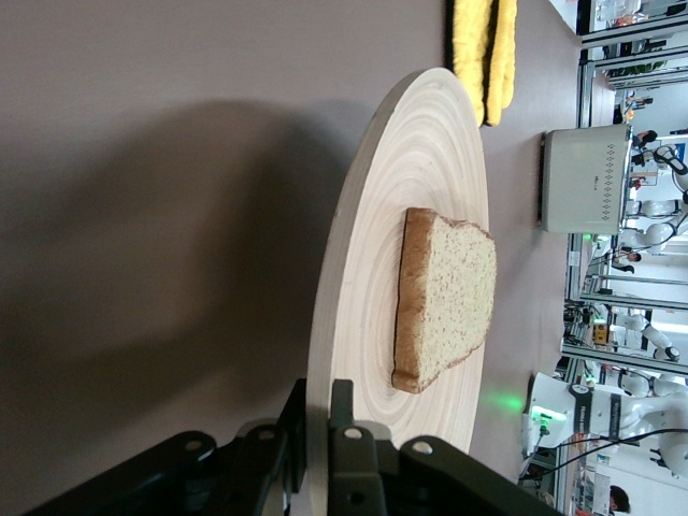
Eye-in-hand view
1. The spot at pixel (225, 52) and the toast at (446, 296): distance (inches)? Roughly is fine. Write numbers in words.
eight inches
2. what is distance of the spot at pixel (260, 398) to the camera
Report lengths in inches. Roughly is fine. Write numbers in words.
ten inches
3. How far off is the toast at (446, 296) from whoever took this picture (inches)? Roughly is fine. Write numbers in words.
eleven inches
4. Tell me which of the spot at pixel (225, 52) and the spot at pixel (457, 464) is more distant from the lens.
the spot at pixel (225, 52)
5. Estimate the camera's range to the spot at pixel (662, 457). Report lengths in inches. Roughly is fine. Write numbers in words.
forty inches
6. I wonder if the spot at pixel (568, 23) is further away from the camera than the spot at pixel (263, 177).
yes
